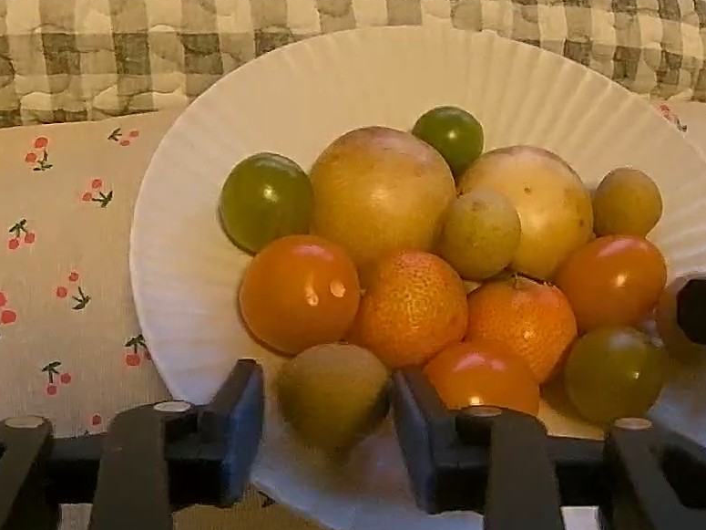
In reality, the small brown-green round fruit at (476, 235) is 2.4 cm wide.
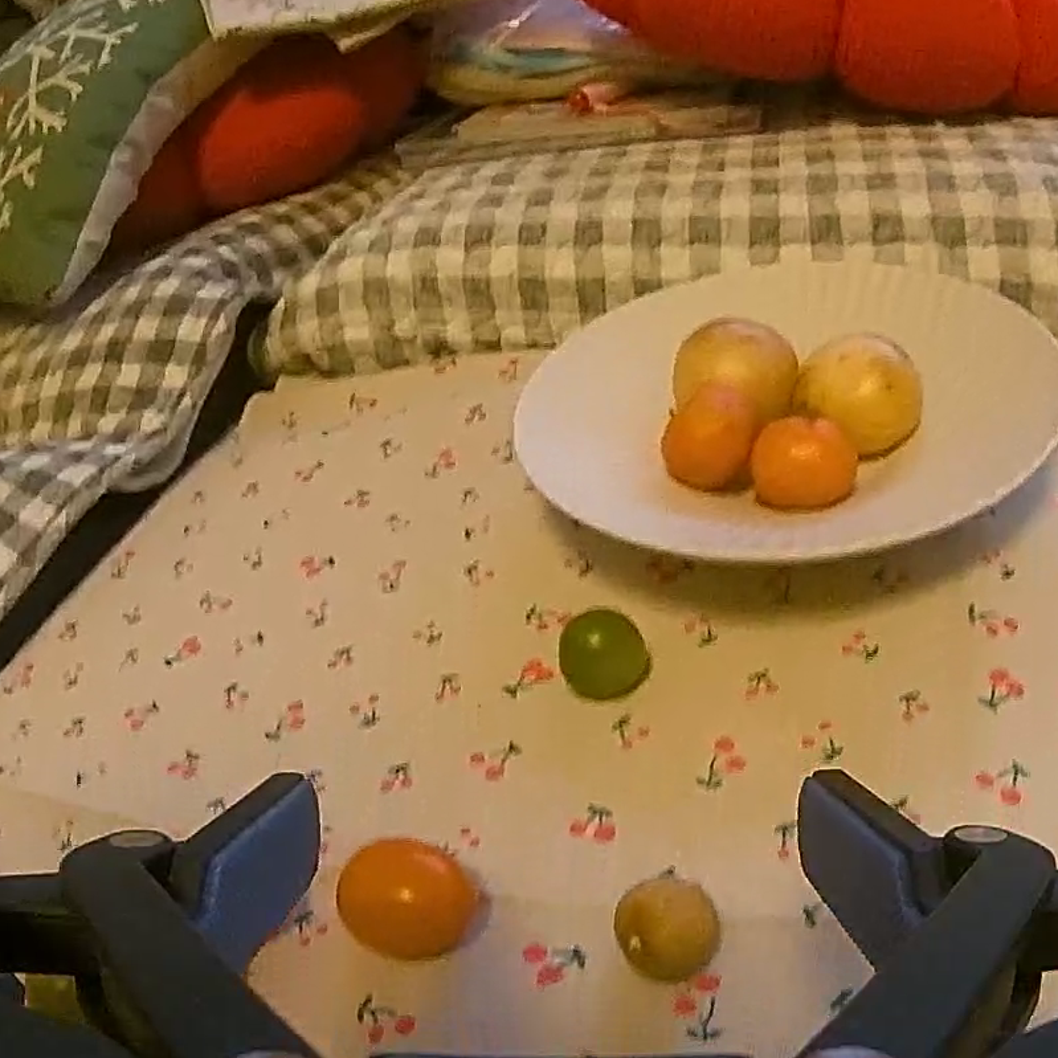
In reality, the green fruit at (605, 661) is 2.8 cm wide.
